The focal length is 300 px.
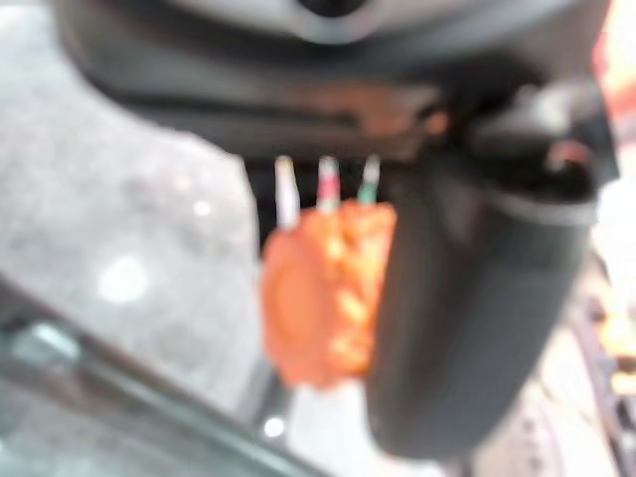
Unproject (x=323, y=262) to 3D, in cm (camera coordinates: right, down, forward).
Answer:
(-0.4, 0.5, 11.7)

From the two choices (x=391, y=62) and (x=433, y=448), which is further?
(x=433, y=448)

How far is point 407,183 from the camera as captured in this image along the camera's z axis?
0.199 feet

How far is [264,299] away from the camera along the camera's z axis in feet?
0.45

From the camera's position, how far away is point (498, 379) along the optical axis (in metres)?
0.06

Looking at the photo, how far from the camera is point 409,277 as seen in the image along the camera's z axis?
64mm

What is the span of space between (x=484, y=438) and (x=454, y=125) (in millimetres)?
79

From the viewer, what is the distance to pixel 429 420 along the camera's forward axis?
0.07 metres

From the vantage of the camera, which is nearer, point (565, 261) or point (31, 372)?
point (565, 261)

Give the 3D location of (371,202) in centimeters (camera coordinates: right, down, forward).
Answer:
(1.9, -2.3, 14.5)

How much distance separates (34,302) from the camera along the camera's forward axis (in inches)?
7.17

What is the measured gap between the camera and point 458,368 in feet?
0.21

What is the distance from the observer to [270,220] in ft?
0.46

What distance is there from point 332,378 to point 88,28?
0.11m

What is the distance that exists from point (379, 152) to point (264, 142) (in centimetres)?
2.7

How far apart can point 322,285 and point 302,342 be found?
2.6 cm

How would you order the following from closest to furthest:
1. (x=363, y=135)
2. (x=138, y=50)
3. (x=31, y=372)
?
(x=138, y=50) < (x=363, y=135) < (x=31, y=372)

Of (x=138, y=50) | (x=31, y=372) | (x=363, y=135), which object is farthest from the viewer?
(x=31, y=372)

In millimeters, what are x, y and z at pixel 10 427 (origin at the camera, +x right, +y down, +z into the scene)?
(-178, 98, 160)

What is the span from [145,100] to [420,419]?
89 millimetres

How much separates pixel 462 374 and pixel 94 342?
0.768 feet

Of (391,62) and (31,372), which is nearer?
(391,62)

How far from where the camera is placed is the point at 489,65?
0.145 feet
